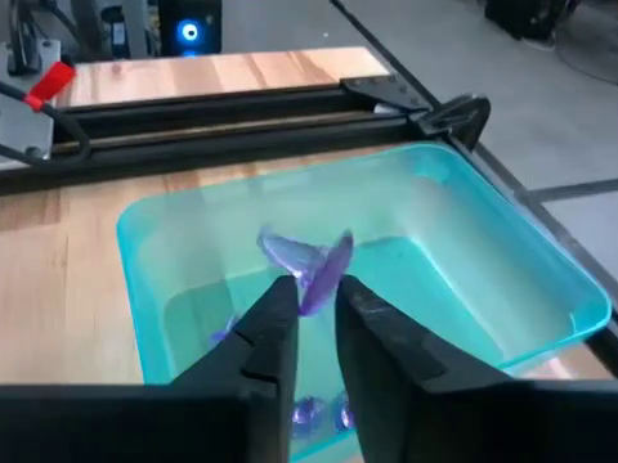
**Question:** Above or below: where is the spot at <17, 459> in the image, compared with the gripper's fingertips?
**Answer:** below

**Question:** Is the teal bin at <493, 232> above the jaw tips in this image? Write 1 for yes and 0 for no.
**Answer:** 1

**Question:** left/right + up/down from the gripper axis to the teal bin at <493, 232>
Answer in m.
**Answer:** 0.100 right and 0.023 down

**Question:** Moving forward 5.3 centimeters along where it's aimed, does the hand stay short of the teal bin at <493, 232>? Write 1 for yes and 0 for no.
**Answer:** 1

